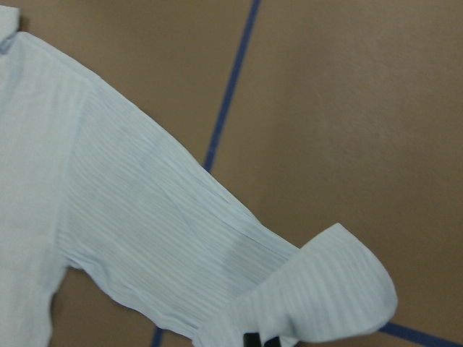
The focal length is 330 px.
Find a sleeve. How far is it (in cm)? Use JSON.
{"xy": [160, 235], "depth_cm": 34.0}
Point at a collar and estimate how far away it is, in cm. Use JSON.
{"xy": [9, 14], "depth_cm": 46.6}
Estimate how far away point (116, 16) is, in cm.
43.0
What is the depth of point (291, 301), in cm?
19.7
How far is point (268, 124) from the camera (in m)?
0.346
